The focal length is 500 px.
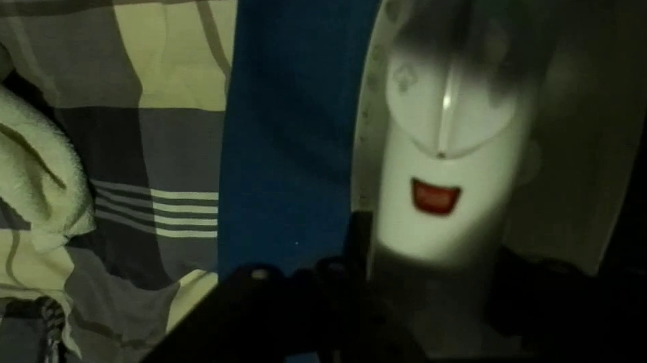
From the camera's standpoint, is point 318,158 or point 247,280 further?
point 318,158

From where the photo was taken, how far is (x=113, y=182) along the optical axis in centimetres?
37.0

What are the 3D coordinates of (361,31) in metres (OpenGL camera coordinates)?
(0.017, 0.070, -0.231)

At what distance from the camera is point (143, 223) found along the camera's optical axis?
0.37 metres

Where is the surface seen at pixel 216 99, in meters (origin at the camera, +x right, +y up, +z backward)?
(-0.067, 0.051, -0.310)

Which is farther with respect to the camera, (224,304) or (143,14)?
(143,14)

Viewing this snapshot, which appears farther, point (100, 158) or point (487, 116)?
point (100, 158)

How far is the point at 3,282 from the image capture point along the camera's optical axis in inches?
20.23

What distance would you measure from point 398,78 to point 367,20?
0.13 m

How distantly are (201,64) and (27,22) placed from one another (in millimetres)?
130

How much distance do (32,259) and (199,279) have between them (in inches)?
8.19

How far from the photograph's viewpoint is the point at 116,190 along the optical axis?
372 millimetres

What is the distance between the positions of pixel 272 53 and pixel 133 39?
0.11 m

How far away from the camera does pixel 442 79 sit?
10.2cm

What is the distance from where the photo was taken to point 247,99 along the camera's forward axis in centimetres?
27.0

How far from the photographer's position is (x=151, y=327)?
0.42 metres

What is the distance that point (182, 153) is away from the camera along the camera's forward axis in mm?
332

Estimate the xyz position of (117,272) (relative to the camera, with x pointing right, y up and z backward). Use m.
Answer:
(-0.171, -0.076, -0.412)

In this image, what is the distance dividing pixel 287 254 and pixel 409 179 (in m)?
0.18

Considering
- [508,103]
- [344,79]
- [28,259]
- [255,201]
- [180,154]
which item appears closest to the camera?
[508,103]

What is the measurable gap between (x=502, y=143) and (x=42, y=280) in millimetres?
497

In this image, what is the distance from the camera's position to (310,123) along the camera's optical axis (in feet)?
0.85

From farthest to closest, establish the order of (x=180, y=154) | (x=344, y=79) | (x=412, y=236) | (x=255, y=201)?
(x=180, y=154)
(x=255, y=201)
(x=344, y=79)
(x=412, y=236)
